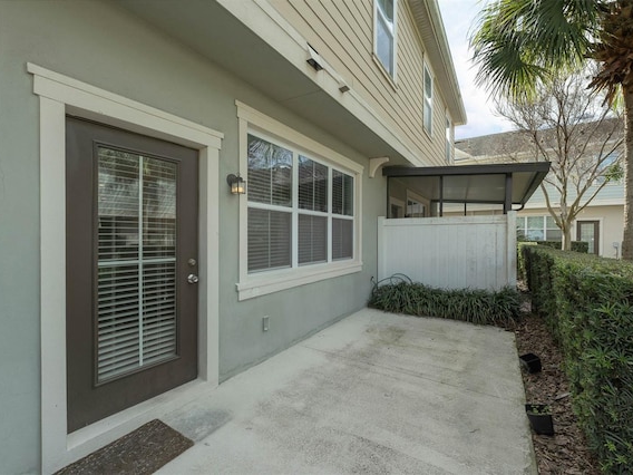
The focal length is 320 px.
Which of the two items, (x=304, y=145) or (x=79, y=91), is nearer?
(x=79, y=91)

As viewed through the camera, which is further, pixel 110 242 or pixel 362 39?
pixel 362 39

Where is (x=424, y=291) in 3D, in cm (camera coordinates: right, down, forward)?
(204, 102, 593)

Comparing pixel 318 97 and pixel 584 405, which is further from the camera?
pixel 318 97

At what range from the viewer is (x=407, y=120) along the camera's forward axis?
6584mm

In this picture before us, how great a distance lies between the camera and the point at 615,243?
13.5 m

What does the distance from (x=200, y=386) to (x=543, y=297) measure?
15.8 feet

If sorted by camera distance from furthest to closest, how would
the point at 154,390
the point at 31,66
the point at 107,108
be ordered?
1. the point at 154,390
2. the point at 107,108
3. the point at 31,66

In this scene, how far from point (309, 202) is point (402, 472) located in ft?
10.9

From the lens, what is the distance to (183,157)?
279 centimetres

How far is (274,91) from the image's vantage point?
342 cm

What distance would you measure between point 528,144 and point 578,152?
1525mm

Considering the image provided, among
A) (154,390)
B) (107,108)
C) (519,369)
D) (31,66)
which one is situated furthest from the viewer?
(519,369)

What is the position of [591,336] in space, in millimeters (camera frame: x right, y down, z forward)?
(1627, 583, 1827)

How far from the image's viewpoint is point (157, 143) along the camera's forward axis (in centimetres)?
261

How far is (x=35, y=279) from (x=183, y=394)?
4.77ft

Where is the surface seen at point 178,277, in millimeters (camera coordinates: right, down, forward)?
(-1189, 342, 2773)

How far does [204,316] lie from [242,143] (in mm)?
1724

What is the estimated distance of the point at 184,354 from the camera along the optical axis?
2.83 m

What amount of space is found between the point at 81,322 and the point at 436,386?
2.99m

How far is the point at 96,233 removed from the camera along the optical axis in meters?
2.23

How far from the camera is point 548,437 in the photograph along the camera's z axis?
2265 mm

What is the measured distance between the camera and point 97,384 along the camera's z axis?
224cm
